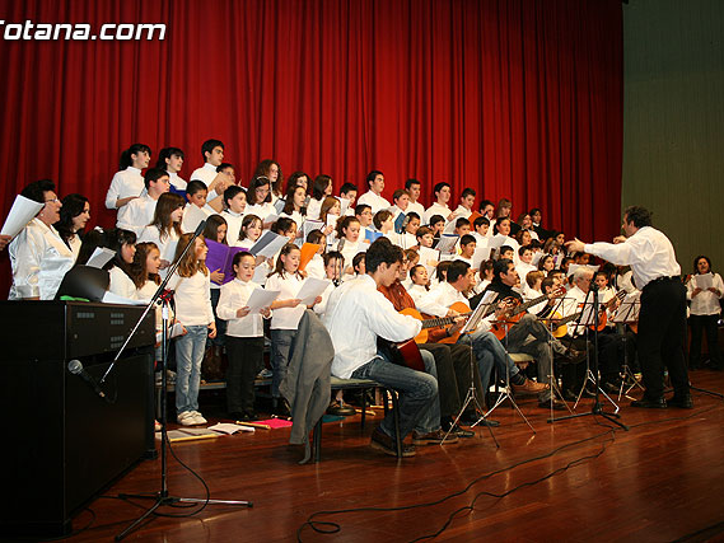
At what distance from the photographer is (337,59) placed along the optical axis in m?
9.03

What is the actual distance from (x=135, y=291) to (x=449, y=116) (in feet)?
22.7

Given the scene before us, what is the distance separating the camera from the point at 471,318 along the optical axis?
175 inches

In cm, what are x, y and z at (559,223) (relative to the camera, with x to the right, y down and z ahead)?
(353, -86, 1191)

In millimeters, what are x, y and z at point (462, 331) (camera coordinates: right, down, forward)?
(681, 405, 4524)

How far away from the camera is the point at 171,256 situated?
514 cm

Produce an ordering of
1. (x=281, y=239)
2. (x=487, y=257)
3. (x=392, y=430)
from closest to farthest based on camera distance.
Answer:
1. (x=392, y=430)
2. (x=281, y=239)
3. (x=487, y=257)

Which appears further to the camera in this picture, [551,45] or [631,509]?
[551,45]

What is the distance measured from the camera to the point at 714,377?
870 centimetres

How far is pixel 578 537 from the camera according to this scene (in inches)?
102

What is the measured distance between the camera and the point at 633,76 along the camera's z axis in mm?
13147

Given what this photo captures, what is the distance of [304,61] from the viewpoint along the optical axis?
8.70 meters

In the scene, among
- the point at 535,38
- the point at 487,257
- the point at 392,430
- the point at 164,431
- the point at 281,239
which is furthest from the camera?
the point at 535,38

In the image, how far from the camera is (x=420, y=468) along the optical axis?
3.74 meters

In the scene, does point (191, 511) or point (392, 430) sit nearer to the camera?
point (191, 511)

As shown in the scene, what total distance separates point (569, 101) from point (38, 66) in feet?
29.2

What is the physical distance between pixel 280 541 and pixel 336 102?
7240 mm

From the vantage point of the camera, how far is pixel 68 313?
253 cm

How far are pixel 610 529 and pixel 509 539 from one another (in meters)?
0.45

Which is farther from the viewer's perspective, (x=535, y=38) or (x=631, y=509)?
(x=535, y=38)

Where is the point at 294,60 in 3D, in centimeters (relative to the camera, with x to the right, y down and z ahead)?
(-86, -271, 860)

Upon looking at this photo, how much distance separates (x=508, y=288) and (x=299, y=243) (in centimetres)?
211

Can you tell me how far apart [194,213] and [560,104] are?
8.38m
